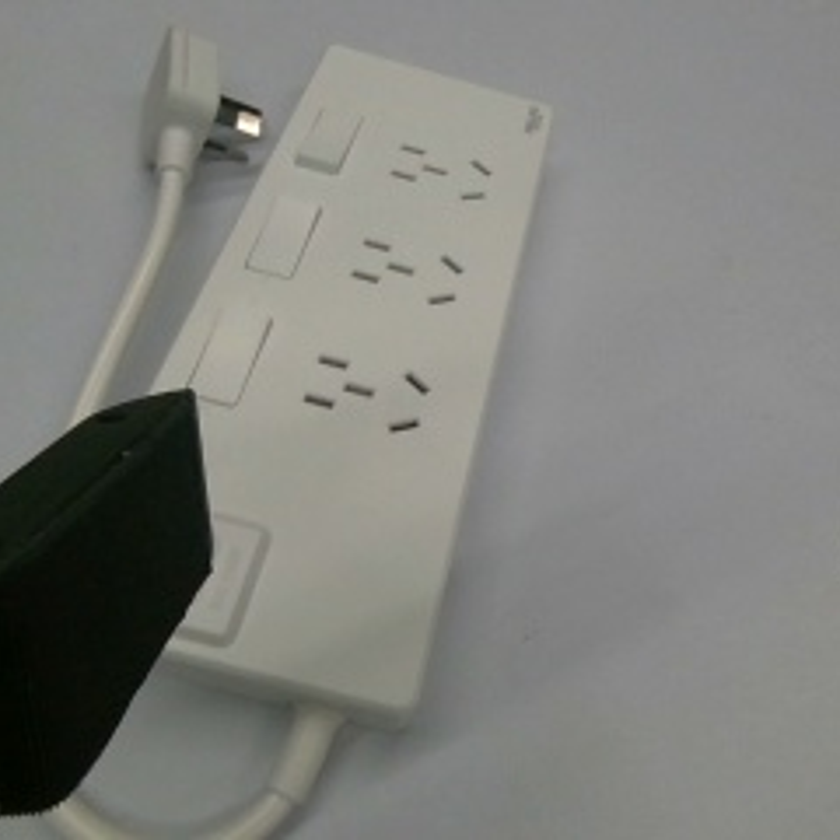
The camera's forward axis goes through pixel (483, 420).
- What translation vector, in centimetres, points from the camera to the power strip? Axes: x right, y down, z forward.
= [-4.0, -2.1, 21.0]
- Estimate where the plug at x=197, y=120 is relative to the camera in 3D, returning x, y, z in centimetres with axes x right, y down, z forward.
= [-9.0, -9.5, 24.0]
